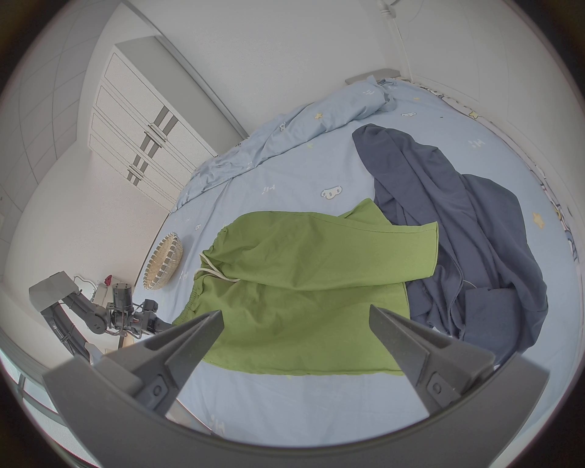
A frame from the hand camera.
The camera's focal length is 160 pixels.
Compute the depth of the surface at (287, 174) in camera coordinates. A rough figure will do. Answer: It's 20 in away.
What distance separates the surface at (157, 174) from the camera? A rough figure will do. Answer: Around 56 in.
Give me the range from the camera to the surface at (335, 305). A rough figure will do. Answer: Estimated at 9 in.
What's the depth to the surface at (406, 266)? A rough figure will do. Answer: I'd say 7 in.
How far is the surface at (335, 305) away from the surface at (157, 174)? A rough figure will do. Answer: 86 in
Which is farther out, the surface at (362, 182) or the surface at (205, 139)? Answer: Farther: the surface at (205, 139)
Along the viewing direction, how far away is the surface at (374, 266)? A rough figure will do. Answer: The camera is 8 in from the surface at (374, 266).
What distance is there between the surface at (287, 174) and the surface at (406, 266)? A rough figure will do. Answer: Close to 17 in.
